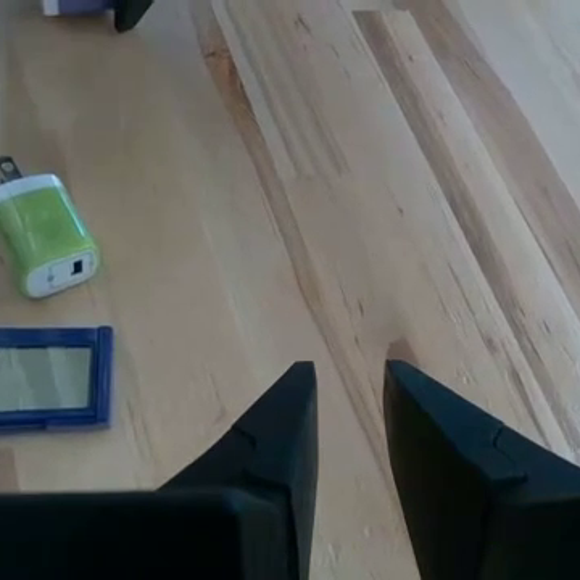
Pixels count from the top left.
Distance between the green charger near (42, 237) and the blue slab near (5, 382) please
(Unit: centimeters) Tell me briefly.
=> Around 5.0 cm, point to point.
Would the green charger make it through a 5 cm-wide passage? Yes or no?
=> yes
